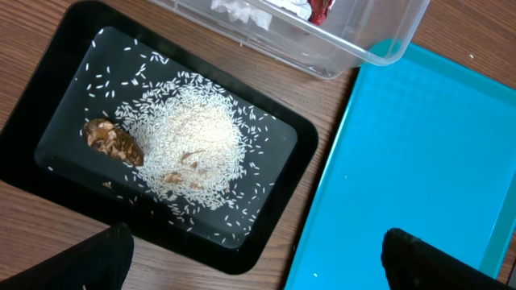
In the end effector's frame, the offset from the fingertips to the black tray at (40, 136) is 22.4 centimeters left, 3.6 centimeters down and 17.2 centimeters forward.
